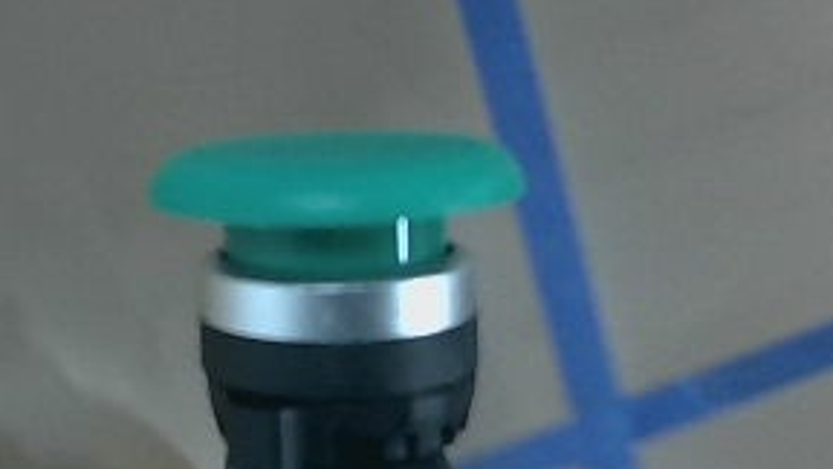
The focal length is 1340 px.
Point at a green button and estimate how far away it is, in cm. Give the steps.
Position in the image: (339, 183)
Endpoints: (175, 212), (510, 201)
Size in pixels = √((510 − 175)² + (212 − 201)²) = 335 px
Real size ≈ 3.4 cm
Depth = focal length × real size / size in pixels = 1340 × 3.4 / 335 = 13.6 cm
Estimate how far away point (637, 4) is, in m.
0.228
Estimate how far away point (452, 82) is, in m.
0.226
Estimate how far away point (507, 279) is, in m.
0.236
